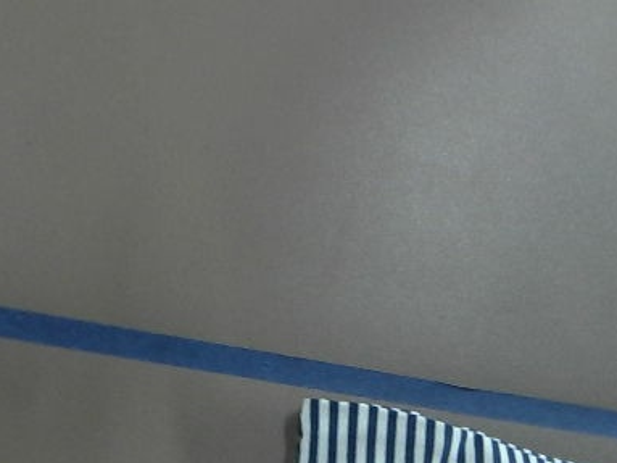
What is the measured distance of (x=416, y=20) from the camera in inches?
12.90

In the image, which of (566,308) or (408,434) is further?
(566,308)

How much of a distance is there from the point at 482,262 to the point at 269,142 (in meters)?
0.094

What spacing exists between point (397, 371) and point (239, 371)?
56 mm

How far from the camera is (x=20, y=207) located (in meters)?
0.262

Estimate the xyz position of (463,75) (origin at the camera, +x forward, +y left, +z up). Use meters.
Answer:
(0.323, -0.066, 0.067)

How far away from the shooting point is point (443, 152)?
30.6 centimetres

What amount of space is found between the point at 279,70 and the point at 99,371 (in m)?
0.138

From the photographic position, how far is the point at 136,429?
24.7 cm

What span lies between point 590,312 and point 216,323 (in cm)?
14.4

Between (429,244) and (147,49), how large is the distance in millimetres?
135

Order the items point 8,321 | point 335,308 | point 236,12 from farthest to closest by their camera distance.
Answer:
1. point 236,12
2. point 335,308
3. point 8,321

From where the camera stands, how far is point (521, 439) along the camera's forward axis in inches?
10.74

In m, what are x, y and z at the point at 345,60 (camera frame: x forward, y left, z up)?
(0.312, -0.016, 0.072)

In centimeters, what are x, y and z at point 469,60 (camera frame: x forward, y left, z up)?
(32.6, -7.0, 7.4)

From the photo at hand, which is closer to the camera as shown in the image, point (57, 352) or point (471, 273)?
point (57, 352)

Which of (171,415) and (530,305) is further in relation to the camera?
(530,305)

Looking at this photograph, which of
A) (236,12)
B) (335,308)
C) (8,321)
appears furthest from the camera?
(236,12)

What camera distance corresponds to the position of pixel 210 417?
253 mm

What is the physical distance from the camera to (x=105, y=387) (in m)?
0.249

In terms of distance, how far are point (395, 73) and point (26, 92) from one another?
0.149 metres

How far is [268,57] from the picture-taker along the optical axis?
1.001 ft

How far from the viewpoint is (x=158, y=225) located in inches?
10.68
